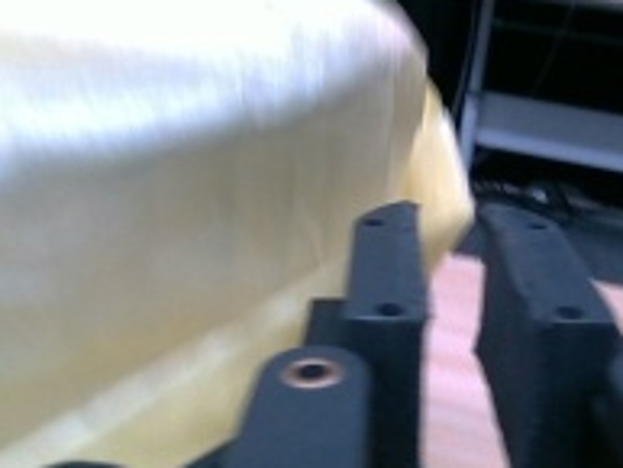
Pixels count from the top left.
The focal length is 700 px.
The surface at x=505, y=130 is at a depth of 6.0 ft.
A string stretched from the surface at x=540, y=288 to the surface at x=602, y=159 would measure 6.1 ft.
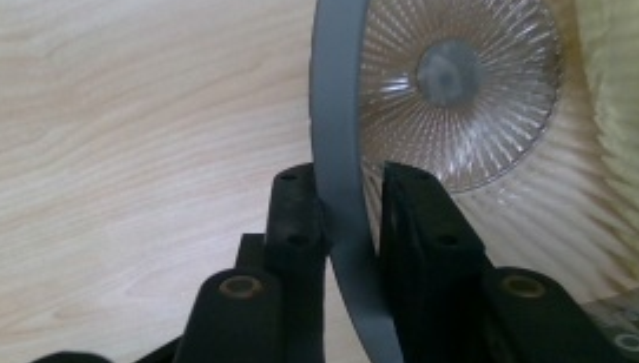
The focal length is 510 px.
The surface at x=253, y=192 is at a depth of 1.2 ft.
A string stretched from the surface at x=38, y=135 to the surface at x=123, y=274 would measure 0.4 ft.
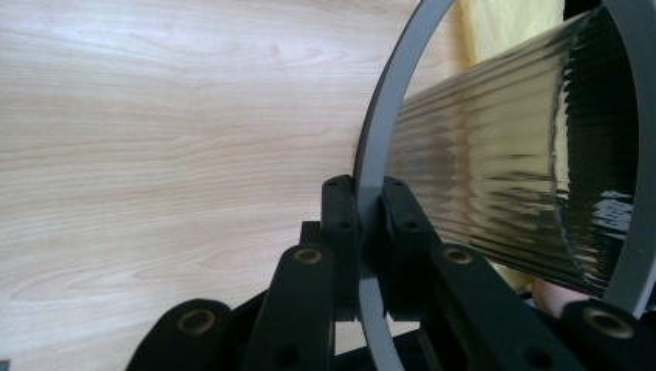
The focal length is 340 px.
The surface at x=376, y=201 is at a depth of 0.3 ft.
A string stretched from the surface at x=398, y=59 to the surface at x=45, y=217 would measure 1.1 ft.
